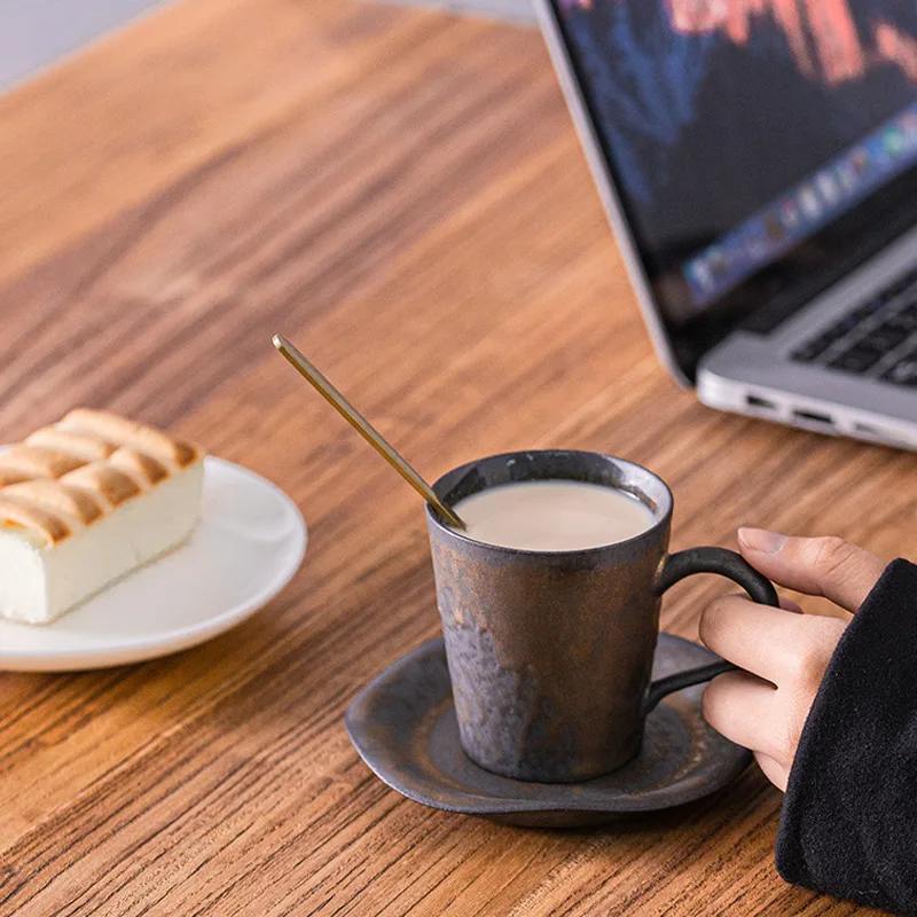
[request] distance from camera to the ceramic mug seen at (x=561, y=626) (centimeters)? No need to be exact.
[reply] About 82 cm
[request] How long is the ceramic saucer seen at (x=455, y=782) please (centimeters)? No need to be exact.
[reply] About 14 cm
